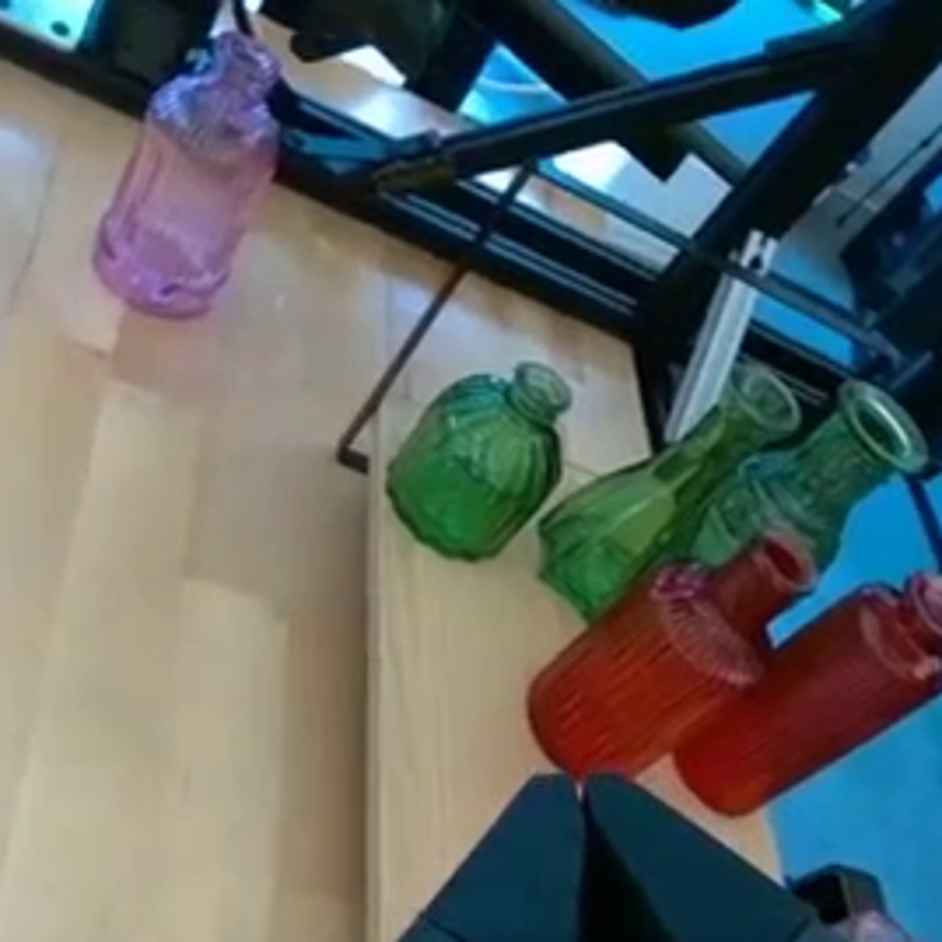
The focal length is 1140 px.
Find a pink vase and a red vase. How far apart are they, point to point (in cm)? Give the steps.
Pink vase: pixel (201, 166), depth: about 50.8 cm
Red vase: pixel (863, 667), depth: about 43.2 cm
Offset in the image plane: about 35.0 cm
Depth offset = 50.8 - 43.2 = 7.6 cm
Straight-line distance = sqrt(offset in the image plane^2 + depth offset^2) = sqrt(35.0^2 + 7.6^2) = 35.8 cm
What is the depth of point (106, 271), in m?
0.544
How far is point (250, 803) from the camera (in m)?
0.436
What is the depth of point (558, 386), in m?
0.477
